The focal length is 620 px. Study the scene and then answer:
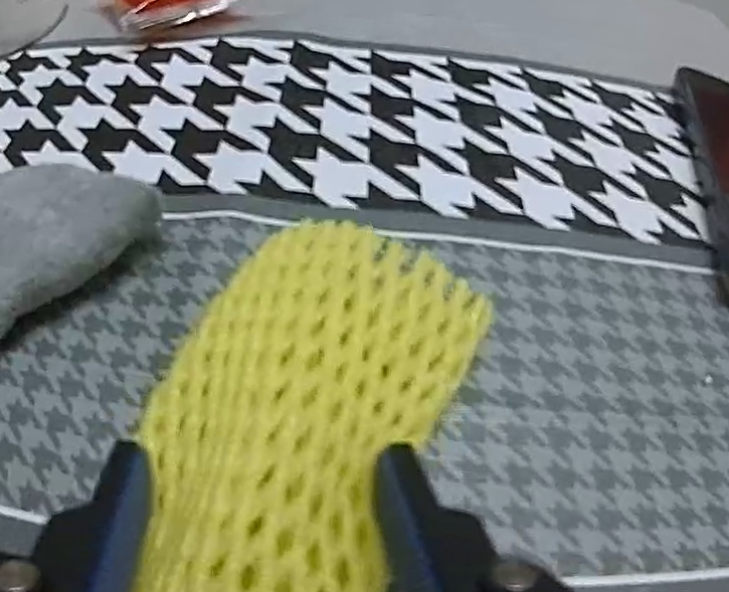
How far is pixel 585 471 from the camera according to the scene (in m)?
0.141

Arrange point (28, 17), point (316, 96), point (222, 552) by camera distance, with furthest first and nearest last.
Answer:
1. point (28, 17)
2. point (316, 96)
3. point (222, 552)

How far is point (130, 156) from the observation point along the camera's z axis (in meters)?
0.209

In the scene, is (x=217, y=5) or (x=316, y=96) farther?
(x=217, y=5)

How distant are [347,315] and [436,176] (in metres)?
0.081

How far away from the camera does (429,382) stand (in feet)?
0.485

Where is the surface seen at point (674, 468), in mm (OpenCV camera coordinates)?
(83, 44, 143)

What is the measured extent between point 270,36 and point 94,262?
0.170 metres

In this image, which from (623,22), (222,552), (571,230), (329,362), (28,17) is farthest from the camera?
(623,22)

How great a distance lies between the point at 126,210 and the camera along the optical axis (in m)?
0.159

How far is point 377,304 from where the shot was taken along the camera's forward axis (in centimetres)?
15.6

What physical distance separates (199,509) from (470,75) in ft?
0.721

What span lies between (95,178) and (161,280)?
35mm

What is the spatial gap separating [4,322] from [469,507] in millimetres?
128

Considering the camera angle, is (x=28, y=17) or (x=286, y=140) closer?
(x=286, y=140)

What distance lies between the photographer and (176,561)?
111 mm

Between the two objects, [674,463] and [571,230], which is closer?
[674,463]

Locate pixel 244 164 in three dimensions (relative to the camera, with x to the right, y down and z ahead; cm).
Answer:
(-4.1, -4.6, 20.8)

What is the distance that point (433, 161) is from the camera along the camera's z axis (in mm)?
217

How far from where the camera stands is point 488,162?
8.69 inches

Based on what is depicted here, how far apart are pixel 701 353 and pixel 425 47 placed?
189mm

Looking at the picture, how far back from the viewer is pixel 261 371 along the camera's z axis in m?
0.140

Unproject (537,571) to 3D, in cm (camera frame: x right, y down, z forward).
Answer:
(2.6, 3.9, 8.1)
